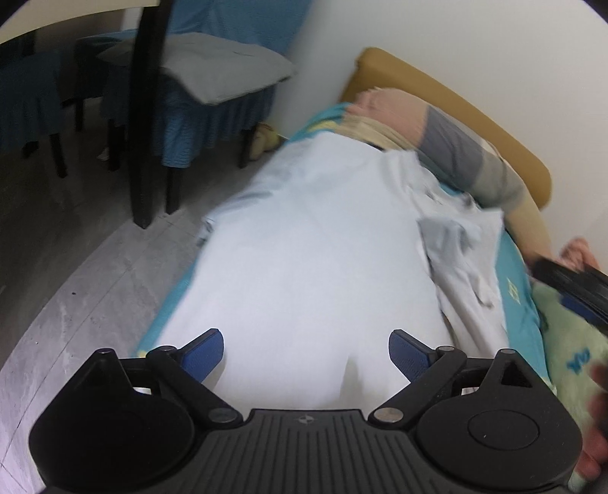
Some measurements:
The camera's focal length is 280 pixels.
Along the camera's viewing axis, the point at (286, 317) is 22.0 centimetres out.
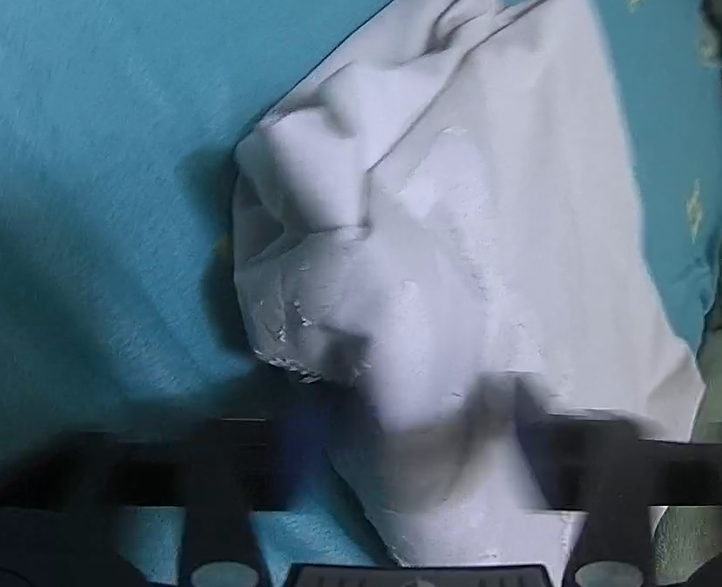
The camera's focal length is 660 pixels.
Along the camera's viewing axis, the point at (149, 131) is 15.1 centimetres out.
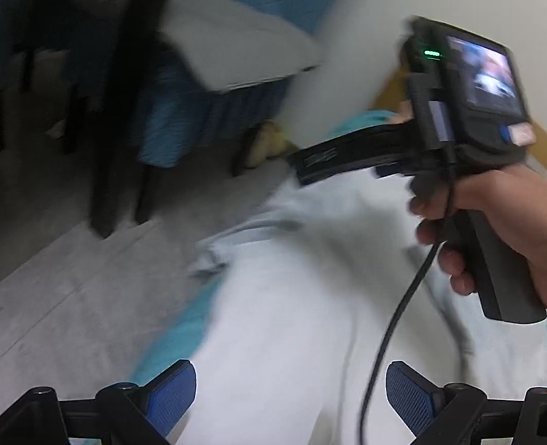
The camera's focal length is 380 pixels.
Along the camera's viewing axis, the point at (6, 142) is 80.0 centimetres out.
